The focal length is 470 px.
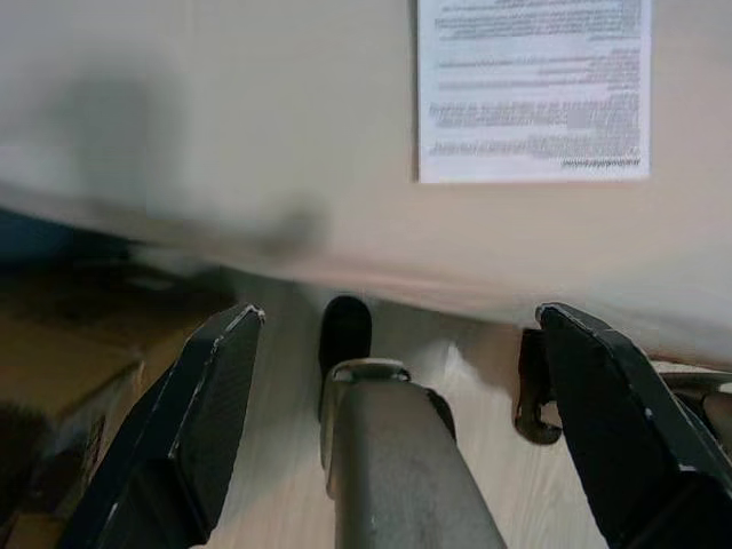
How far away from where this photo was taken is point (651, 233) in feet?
0.664

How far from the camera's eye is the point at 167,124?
203 mm

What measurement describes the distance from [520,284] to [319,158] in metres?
0.104

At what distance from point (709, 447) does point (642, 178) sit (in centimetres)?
16.7

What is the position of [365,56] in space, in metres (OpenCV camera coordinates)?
(-0.002, -0.095, 0.203)

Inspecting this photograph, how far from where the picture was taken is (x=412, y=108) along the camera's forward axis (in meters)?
0.203

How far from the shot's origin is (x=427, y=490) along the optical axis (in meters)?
0.199

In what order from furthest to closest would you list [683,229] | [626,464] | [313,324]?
[313,324] → [683,229] → [626,464]

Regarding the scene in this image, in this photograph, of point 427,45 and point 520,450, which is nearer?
point 427,45

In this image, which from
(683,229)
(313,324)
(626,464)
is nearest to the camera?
(626,464)

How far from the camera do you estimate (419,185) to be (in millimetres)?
204

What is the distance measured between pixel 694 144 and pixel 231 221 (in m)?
0.206

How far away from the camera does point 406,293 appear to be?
21.3 cm

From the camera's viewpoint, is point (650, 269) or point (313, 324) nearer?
point (650, 269)

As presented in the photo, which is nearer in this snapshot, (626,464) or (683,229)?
(626,464)

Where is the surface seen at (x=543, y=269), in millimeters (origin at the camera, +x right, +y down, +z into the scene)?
(77, -2, 204)

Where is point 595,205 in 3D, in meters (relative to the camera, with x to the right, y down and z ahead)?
(0.099, -0.030, 0.203)

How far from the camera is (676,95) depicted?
0.661ft

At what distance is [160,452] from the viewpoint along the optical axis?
66 millimetres

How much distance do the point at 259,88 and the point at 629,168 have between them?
0.165 m

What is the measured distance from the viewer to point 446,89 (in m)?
0.202

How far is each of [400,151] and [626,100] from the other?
0.101 metres

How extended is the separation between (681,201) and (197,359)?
0.693ft
